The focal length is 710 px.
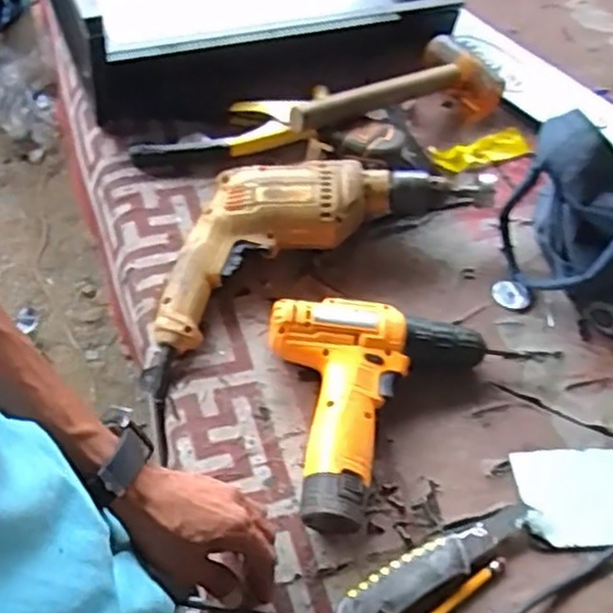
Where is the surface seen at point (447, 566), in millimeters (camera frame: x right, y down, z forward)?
(105, 198, 552)

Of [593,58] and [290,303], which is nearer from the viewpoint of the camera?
[290,303]

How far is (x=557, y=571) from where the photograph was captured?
58.0 cm

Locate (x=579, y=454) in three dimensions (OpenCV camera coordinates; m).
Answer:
(0.235, 0.128, 0.638)

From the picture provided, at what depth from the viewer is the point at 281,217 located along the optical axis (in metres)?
0.678

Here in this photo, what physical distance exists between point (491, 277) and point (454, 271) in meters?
0.037

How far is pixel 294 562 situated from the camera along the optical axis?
55.8 centimetres

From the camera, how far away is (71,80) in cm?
85.5

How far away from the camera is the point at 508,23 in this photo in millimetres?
978

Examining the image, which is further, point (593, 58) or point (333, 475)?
point (593, 58)

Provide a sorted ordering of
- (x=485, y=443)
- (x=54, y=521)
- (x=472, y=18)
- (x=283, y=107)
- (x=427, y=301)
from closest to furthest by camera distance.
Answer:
(x=54, y=521) → (x=485, y=443) → (x=427, y=301) → (x=283, y=107) → (x=472, y=18)

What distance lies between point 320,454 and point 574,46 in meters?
0.677

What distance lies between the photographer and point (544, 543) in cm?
58.8

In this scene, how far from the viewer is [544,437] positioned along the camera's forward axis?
0.645 metres

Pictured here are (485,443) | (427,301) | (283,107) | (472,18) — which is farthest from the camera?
(472,18)

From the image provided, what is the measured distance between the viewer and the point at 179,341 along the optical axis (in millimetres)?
625

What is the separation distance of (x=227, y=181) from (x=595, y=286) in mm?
363

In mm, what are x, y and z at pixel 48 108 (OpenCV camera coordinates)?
(-659, -505, 1776)

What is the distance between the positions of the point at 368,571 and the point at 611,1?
85.8 centimetres

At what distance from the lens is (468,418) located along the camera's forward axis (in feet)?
2.110

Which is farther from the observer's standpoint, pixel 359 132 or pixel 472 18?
pixel 472 18

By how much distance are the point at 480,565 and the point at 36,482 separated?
371 millimetres

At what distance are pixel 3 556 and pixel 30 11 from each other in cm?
204.4
